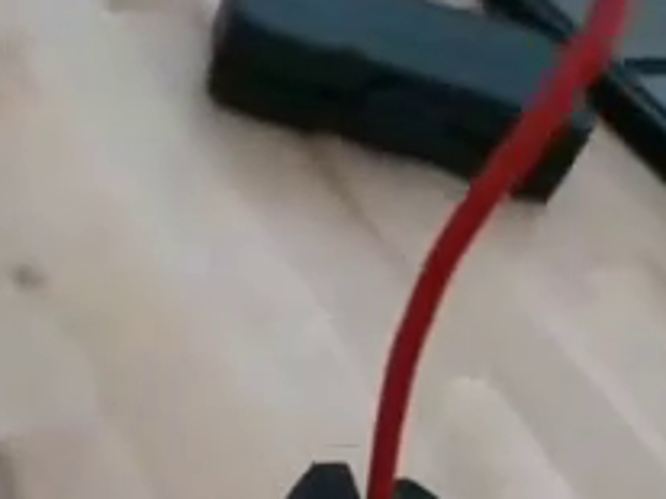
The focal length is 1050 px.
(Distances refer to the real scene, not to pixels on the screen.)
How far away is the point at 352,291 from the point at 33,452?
0.445 feet

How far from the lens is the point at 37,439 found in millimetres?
274

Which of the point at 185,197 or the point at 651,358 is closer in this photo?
the point at 185,197

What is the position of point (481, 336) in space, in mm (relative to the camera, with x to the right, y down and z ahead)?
(52, 32, 375)

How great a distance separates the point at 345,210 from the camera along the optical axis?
0.401m

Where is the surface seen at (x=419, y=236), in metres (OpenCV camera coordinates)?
(0.033, -0.004, 0.407)

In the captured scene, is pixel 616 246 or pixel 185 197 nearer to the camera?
pixel 185 197

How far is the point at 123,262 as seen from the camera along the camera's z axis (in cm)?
33.8

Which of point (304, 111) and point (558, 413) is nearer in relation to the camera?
point (558, 413)

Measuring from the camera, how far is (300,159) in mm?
417

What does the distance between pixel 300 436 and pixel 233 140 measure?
0.146 m

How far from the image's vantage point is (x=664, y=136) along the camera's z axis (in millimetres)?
508

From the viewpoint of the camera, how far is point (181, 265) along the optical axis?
13.65 inches

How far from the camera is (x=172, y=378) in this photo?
0.308 meters

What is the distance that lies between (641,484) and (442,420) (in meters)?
0.072

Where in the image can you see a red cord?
(445, 252)

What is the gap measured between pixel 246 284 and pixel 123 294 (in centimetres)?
4.4

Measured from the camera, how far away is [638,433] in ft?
1.200
